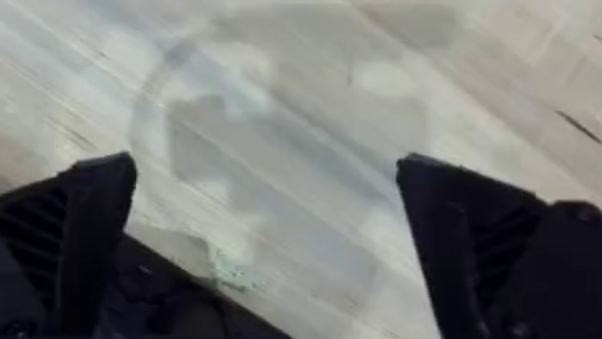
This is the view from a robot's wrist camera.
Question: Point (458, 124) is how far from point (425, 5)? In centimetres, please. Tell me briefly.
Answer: 9.5 cm or so.

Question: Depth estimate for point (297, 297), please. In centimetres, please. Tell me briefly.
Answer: 48.0 cm, roughly.

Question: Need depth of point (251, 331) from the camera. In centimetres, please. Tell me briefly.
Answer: Approximately 47.4 cm.

